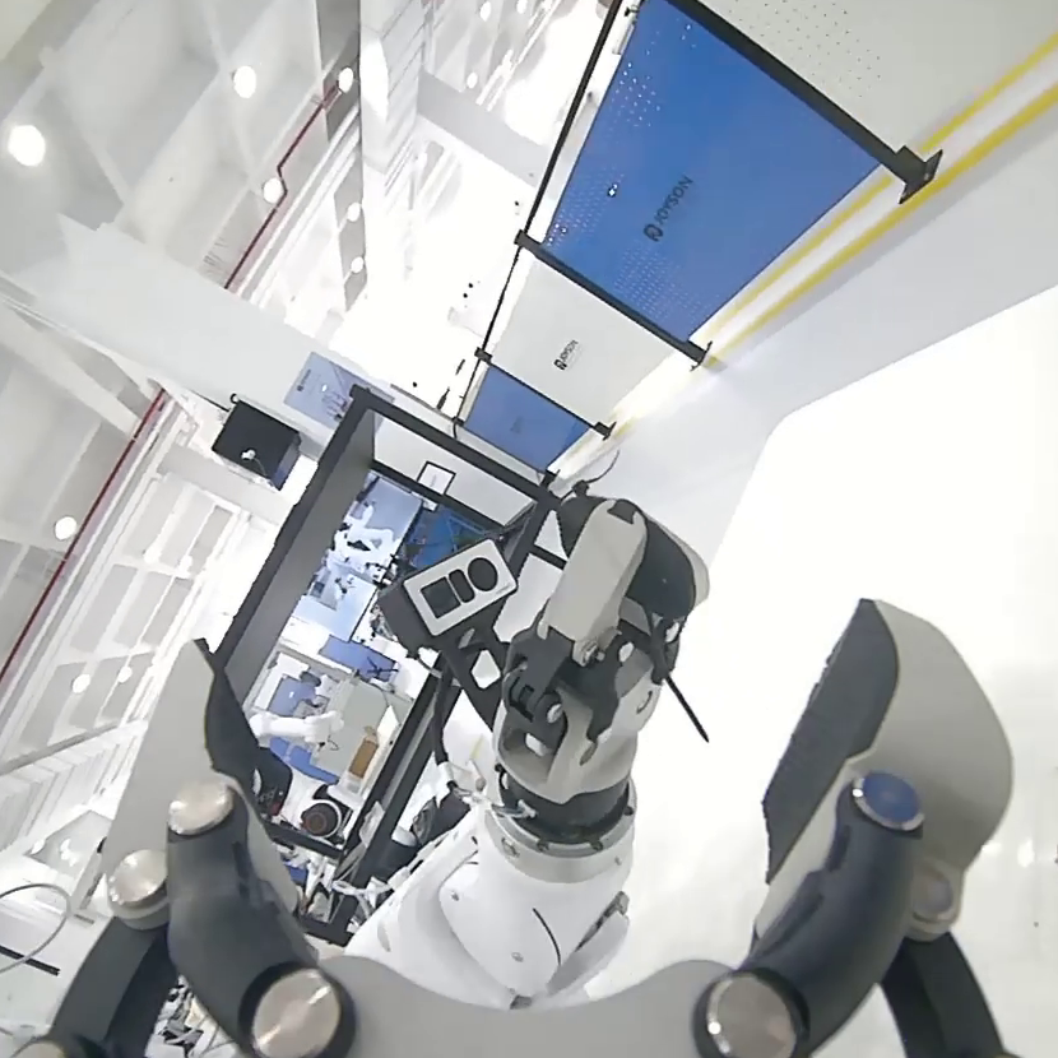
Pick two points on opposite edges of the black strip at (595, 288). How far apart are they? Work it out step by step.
True size ≈ 105.3 cm
Edges: (516, 236), (702, 359)
Size in pixels = √((702 - 516)² + (359 - 236)²) = 223 px
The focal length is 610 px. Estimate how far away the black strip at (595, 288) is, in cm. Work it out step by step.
Distance = focal length · true size / size in pixels = 610 · 105.3 / 223 = 288.0 cm
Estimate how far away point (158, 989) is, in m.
0.071
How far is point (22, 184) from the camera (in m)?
2.153
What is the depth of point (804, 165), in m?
1.960
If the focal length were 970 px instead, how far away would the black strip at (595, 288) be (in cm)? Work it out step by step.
Distance = focal length · true size / size in pixels = 970 · 105.3 / 223 = 458.0 cm
